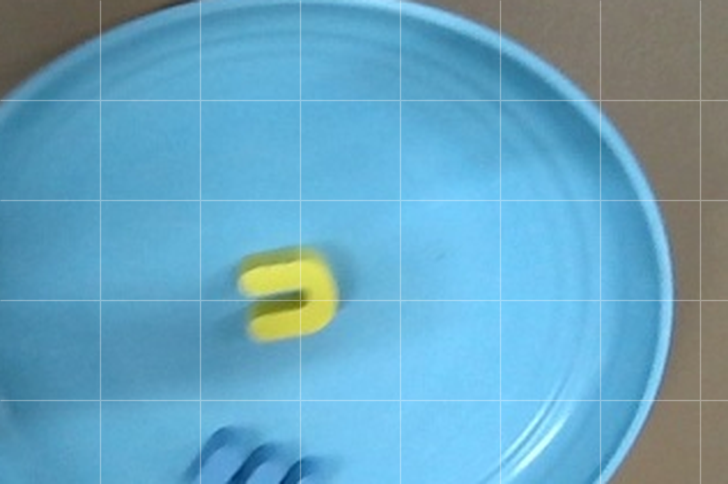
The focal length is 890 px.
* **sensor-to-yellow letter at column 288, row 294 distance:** 24.1 centimetres.
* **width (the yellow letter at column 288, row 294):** 2.4 centimetres.
